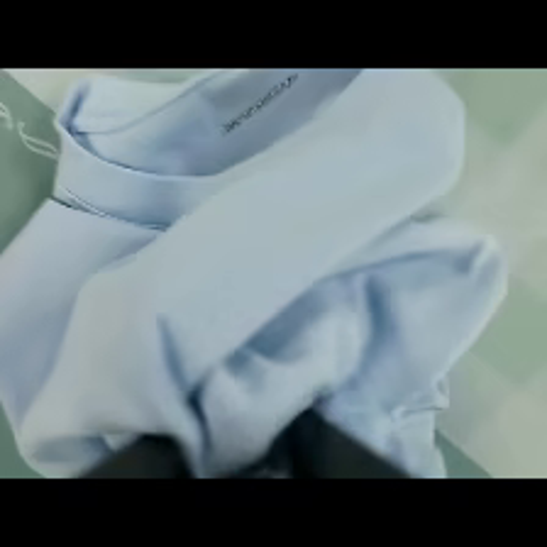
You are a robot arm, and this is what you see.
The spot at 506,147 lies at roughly 255 mm from the camera.
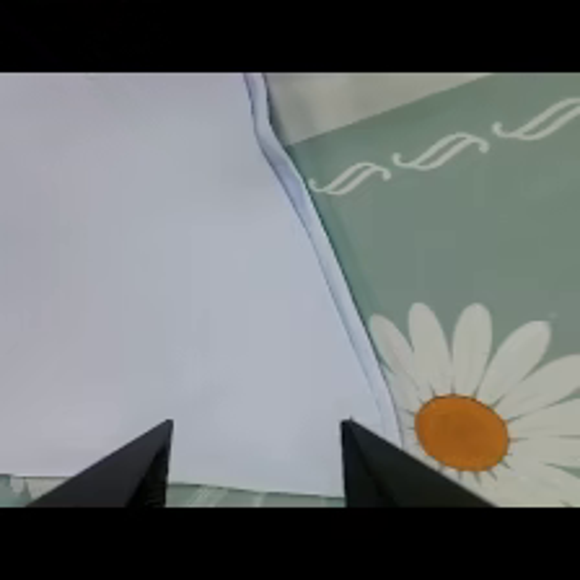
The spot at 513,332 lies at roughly 220 mm from the camera.
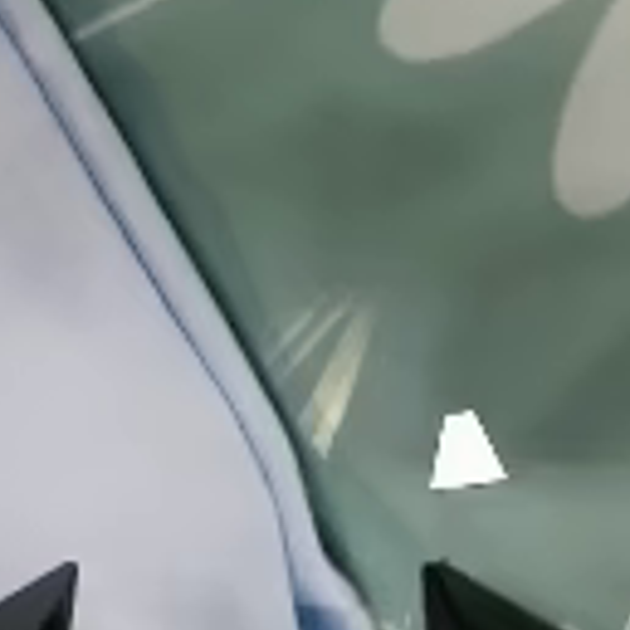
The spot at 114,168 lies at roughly 156 mm from the camera.
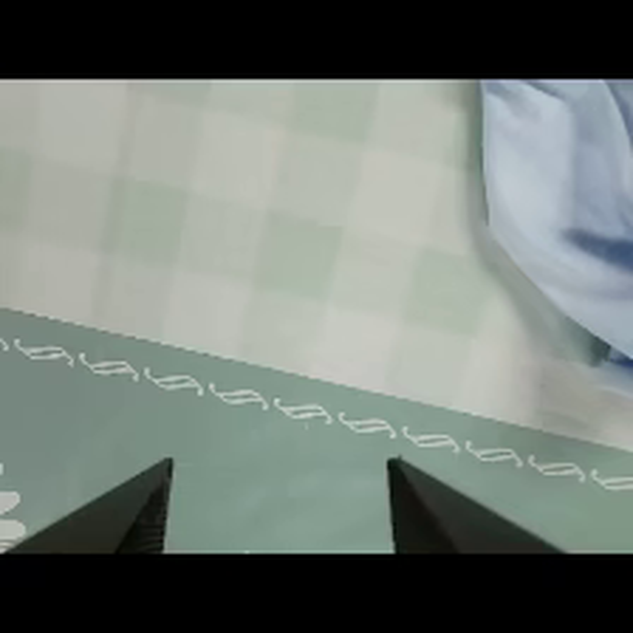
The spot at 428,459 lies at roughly 356 mm from the camera.
